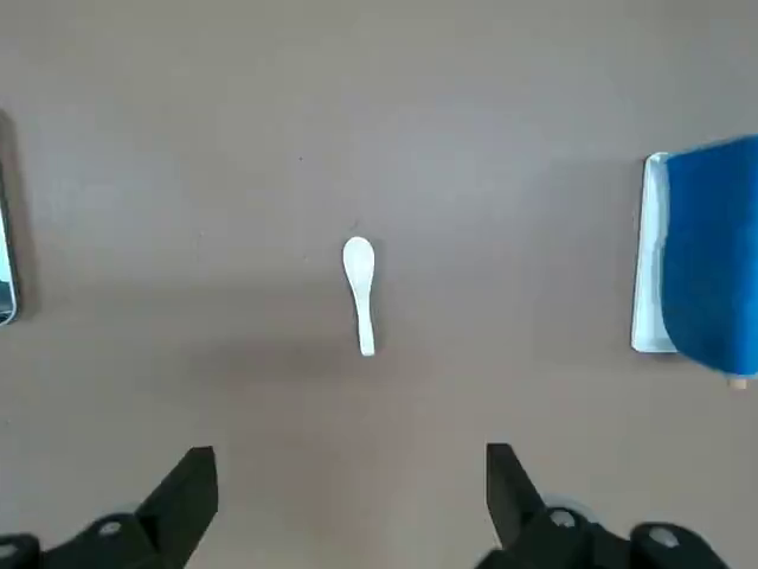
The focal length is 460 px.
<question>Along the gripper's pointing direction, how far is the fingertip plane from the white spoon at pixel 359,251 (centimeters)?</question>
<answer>About 39.0 centimeters.</answer>
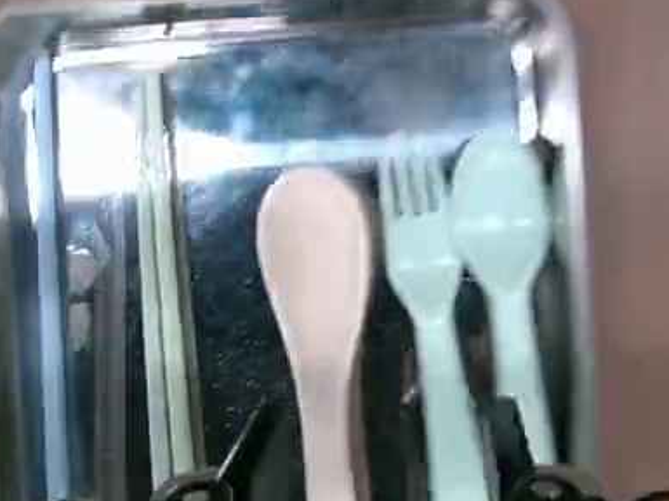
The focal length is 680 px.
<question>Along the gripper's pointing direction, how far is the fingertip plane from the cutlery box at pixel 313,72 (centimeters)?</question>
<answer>About 9.4 centimeters.</answer>
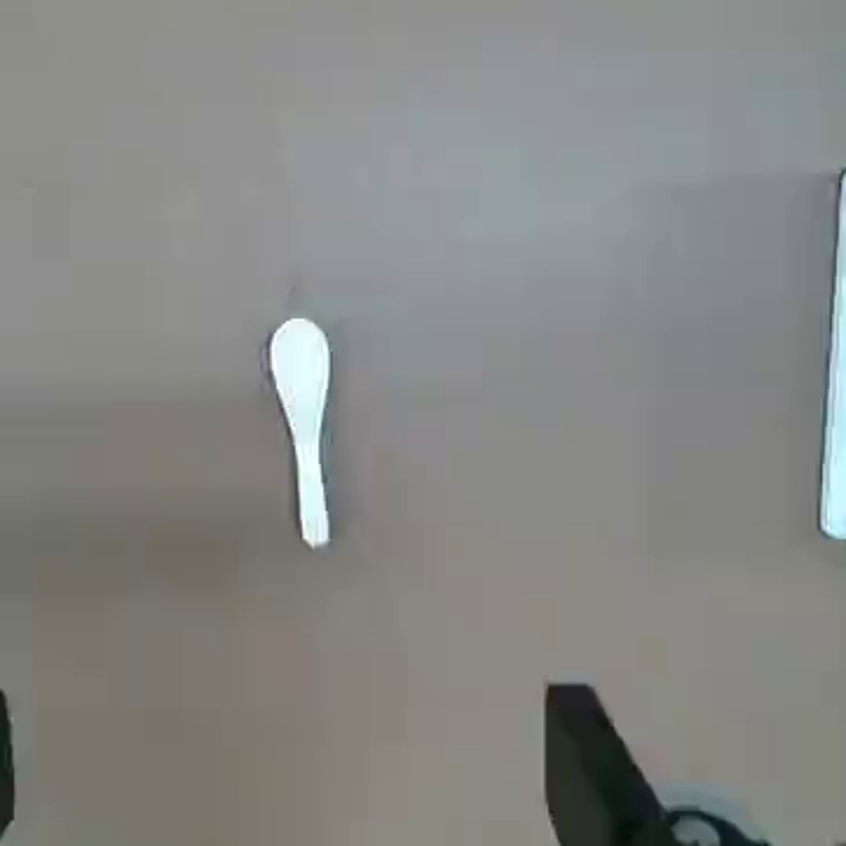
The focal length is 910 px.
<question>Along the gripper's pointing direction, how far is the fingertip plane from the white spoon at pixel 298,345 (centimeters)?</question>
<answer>About 41.6 centimeters.</answer>
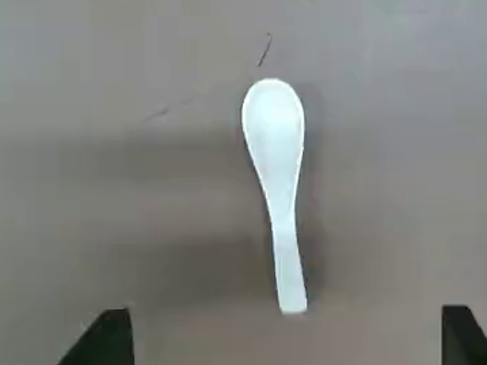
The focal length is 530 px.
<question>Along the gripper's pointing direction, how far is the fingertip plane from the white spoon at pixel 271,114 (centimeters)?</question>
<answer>About 15.0 centimeters.</answer>
